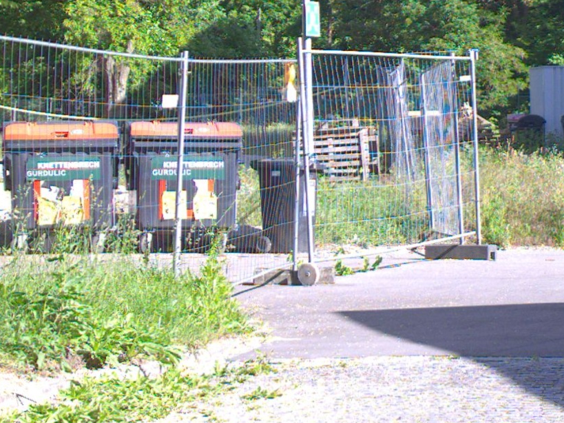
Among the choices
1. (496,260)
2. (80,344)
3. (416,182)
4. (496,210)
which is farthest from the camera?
(416,182)

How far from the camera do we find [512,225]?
2697cm

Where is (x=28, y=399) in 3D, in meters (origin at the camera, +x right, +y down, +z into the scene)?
(-1.34, 0.99, 12.53)

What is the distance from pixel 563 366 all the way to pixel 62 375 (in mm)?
2950

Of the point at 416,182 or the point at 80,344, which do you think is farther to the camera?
the point at 416,182

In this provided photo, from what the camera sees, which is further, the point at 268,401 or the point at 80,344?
the point at 80,344

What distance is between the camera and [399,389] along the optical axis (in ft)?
42.5

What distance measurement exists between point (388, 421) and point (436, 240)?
15.3 metres

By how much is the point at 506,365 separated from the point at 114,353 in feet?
7.53

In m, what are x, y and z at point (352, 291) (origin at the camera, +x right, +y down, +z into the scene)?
(0.60, 0.67, 19.98)

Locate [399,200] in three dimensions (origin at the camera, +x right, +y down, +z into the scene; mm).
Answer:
(1447, -132, 29210)

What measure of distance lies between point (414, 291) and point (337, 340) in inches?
152

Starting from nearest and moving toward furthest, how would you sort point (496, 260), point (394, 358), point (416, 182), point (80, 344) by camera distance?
1. point (80, 344)
2. point (394, 358)
3. point (496, 260)
4. point (416, 182)

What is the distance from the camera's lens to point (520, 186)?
2762 cm

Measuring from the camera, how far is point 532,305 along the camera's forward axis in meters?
18.3

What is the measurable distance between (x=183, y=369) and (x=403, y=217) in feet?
44.9

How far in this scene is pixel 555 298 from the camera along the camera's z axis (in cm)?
1878

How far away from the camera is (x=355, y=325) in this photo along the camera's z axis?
681 inches

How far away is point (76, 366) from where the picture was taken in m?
13.4

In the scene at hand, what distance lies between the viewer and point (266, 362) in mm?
14823

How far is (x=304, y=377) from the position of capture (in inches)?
535

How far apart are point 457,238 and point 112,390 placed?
15.1 metres
